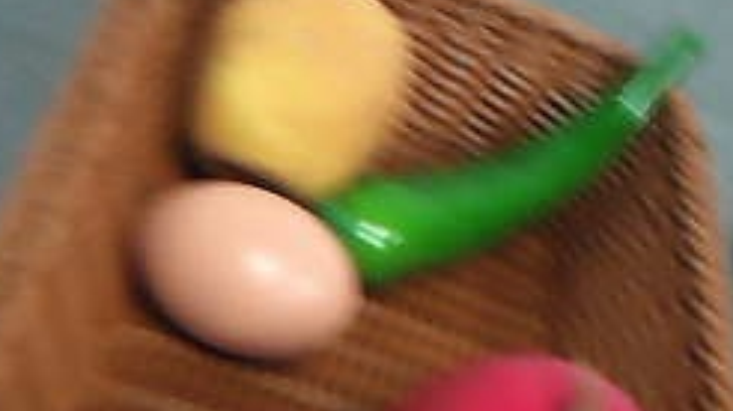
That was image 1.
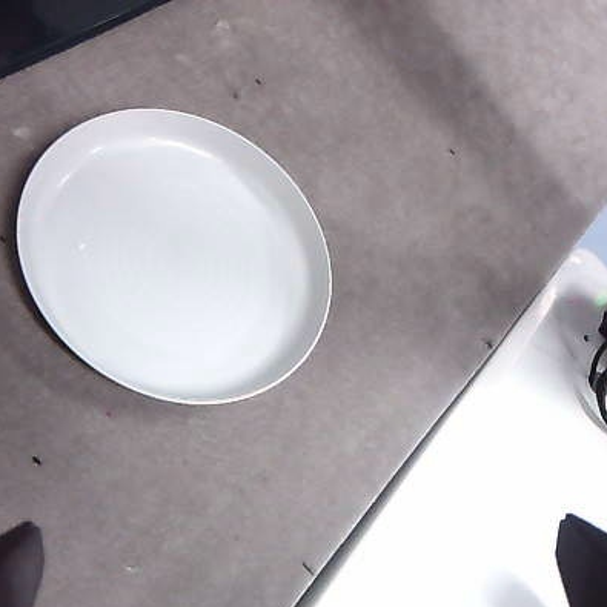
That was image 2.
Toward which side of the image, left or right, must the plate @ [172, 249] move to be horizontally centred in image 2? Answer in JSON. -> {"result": "right"}
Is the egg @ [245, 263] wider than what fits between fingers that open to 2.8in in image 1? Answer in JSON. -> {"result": false}
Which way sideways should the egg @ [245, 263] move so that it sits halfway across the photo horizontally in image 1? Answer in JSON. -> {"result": "right"}
